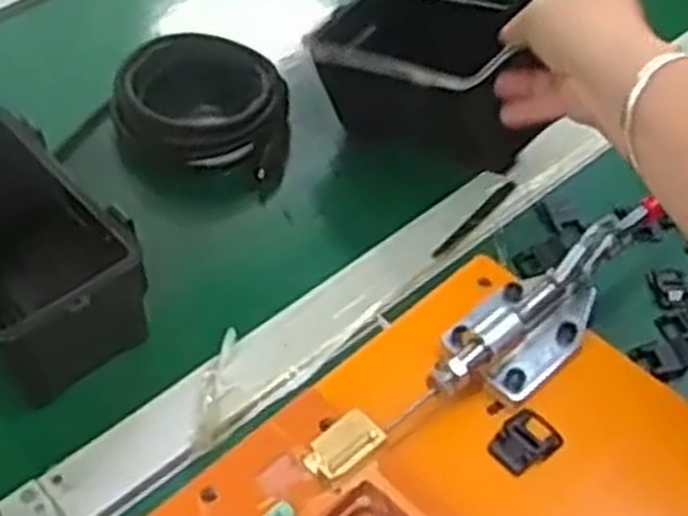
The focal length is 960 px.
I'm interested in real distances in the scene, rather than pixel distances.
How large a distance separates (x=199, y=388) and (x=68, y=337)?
0.081 meters

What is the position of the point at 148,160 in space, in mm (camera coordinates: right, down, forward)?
(-141, -71, 691)

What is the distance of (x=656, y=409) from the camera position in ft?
1.543

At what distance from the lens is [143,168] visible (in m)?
0.693

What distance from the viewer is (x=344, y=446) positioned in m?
0.416

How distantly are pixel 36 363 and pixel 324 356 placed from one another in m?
0.167

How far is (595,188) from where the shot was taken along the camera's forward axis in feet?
2.133

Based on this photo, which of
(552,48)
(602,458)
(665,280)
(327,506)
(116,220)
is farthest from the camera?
(665,280)

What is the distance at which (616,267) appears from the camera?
0.633 meters

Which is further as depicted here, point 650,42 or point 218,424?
point 218,424

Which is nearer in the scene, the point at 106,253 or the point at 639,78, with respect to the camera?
the point at 639,78

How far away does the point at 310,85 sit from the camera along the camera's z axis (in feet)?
2.377

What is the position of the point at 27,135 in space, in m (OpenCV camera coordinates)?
(-0.195, -0.075, 0.587)

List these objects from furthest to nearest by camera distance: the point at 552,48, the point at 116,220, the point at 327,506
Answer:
the point at 116,220 → the point at 552,48 → the point at 327,506

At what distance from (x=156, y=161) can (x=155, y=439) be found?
23.0 cm

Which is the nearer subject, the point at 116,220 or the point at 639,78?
the point at 639,78

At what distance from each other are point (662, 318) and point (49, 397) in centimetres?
37.4

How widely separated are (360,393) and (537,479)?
104 mm

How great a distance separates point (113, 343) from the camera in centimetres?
56.0

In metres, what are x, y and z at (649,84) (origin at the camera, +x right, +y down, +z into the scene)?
(0.142, -0.081, 0.456)

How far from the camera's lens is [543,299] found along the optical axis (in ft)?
1.546

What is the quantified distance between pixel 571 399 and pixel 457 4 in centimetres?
29.7

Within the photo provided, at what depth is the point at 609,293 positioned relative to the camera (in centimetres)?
62.6
